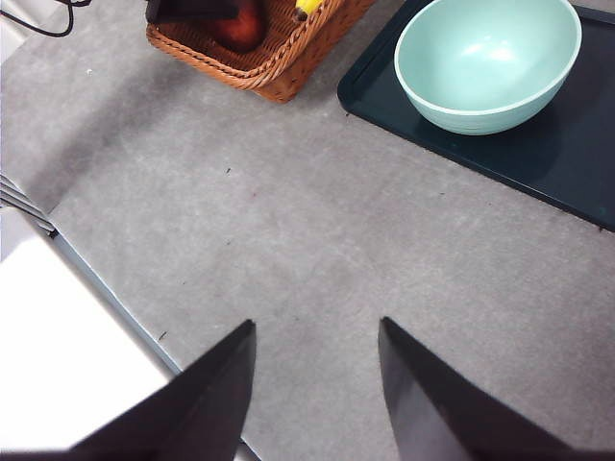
Give the depth of the point at (553, 380) relative to the camera. I need it in centimeters. Return JSON.

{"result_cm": 25}

how far away is the point at (309, 381) from the camera in this shot
I need it in centimeters. Return JSON.

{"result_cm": 30}

hey which is further back, the point at (475, 326) or the point at (68, 406)
Return JSON.

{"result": "point at (68, 406)"}

If I'm looking through this camera, how far away is the point at (545, 198)? I need it in centimeters. Return JSON.

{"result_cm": 29}

